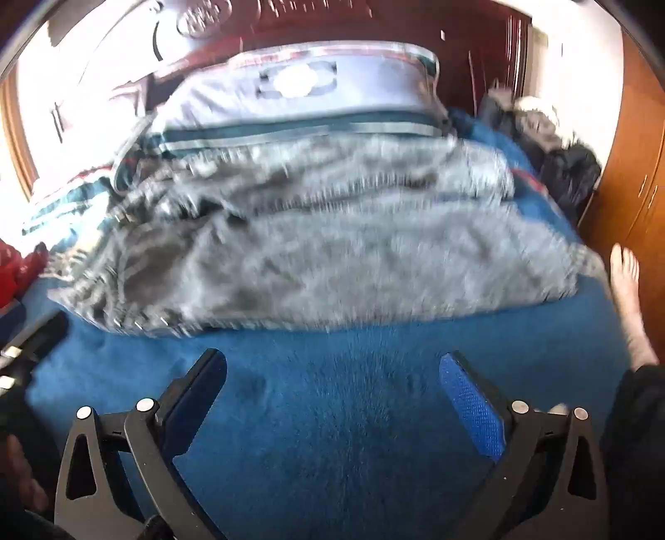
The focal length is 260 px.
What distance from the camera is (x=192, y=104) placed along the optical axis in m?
0.379

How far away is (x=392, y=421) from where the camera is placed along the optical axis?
0.099 metres

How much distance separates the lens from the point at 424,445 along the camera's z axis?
0.297ft

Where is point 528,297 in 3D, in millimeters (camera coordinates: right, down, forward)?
(141, 15, 142)

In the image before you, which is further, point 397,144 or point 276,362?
point 397,144

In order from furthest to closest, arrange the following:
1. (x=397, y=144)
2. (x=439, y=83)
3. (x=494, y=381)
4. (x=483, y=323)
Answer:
(x=439, y=83), (x=397, y=144), (x=483, y=323), (x=494, y=381)

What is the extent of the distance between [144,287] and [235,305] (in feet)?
0.286

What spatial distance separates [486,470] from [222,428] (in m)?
0.127

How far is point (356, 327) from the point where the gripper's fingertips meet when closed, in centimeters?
1.7

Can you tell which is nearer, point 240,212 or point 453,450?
point 453,450

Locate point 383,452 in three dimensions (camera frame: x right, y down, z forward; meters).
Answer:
(0.023, 0.076, 0.090)

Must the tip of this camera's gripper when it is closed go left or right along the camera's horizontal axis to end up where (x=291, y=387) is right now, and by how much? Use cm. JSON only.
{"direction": "left", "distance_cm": 2.0}

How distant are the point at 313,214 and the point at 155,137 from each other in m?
0.445

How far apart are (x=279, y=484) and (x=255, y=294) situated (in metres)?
0.110

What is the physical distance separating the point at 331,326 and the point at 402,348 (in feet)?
0.131

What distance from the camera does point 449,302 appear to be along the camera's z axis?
0.473 feet

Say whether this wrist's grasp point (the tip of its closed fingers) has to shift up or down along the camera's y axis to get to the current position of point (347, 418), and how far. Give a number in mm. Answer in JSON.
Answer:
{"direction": "down", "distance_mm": 27}

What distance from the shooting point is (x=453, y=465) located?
3.22 inches

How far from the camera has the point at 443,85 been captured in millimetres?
475

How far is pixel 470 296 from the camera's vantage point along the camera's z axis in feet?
0.480

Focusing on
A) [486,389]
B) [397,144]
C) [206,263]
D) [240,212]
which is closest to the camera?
[486,389]

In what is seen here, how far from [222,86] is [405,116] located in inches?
14.65

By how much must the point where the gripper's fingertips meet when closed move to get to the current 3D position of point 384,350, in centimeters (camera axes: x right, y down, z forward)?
(2.7, 0.1, -0.4)

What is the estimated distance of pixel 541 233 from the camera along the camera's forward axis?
0.185 meters

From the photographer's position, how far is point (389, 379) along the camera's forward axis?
114 millimetres

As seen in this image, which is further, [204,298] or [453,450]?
[204,298]

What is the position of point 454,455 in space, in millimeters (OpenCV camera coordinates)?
(57, 81, 85)
